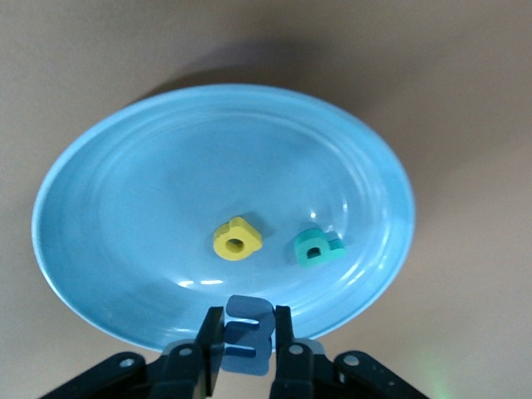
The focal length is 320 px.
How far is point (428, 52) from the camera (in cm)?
14.9
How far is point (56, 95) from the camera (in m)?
0.141
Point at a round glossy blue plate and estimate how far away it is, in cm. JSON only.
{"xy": [100, 249], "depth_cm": 18.0}
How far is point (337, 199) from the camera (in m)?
0.184
